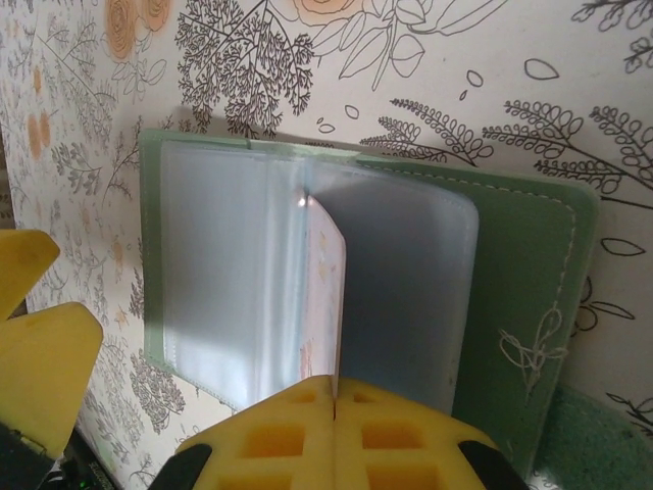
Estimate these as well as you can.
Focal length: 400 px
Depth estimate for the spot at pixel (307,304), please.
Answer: 13.1 centimeters
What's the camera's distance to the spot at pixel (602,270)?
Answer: 7.5 centimeters
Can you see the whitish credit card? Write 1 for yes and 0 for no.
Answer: 1
